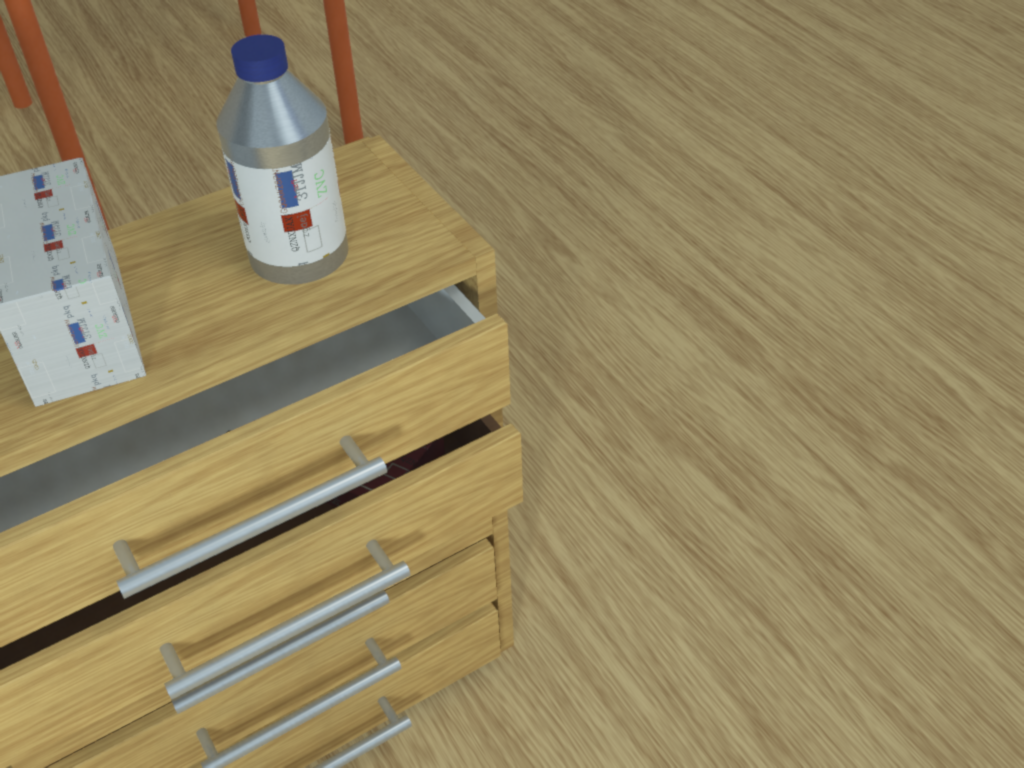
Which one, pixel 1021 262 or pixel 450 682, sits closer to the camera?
pixel 450 682

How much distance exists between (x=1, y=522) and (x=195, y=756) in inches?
10.88

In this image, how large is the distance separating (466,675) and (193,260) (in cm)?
49.8

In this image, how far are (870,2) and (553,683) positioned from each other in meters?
1.38

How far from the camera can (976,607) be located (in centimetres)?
110.7

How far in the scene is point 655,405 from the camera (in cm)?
130.4

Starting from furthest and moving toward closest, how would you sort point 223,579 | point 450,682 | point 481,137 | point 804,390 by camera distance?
point 481,137, point 804,390, point 450,682, point 223,579

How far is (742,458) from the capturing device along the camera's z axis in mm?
1246

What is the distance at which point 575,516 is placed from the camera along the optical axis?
1197 mm

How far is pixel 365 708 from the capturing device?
992 millimetres

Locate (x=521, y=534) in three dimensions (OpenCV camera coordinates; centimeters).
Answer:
(1.0, 15.3, 118.3)

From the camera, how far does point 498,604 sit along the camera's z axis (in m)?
1.03

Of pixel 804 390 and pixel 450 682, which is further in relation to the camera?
pixel 804 390

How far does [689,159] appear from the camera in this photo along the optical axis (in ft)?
5.36

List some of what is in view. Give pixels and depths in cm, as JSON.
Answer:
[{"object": "bottle", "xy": [281, 167], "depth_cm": 67.5}]

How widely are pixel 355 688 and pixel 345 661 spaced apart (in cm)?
3.7

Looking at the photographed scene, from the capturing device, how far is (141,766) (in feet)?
2.84

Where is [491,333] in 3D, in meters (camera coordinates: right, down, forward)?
(-0.013, -0.032, 0.728)
